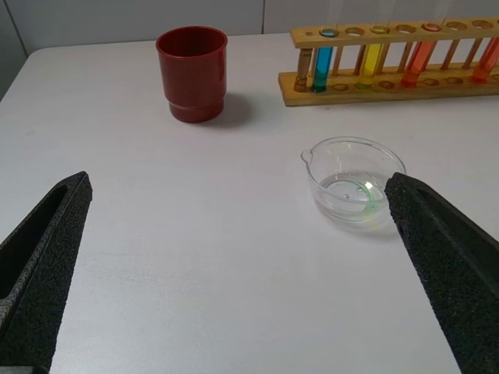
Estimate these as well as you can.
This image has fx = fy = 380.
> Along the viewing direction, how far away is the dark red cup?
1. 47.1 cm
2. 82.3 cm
1
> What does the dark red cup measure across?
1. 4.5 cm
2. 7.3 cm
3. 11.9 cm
2
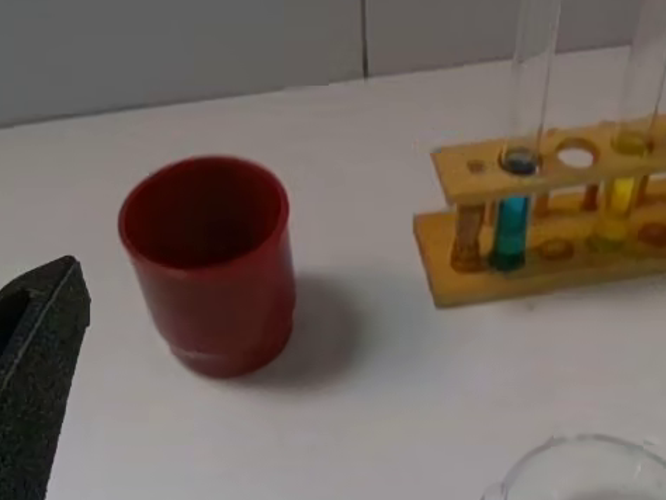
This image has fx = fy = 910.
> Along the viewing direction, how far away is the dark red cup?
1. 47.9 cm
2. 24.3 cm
1
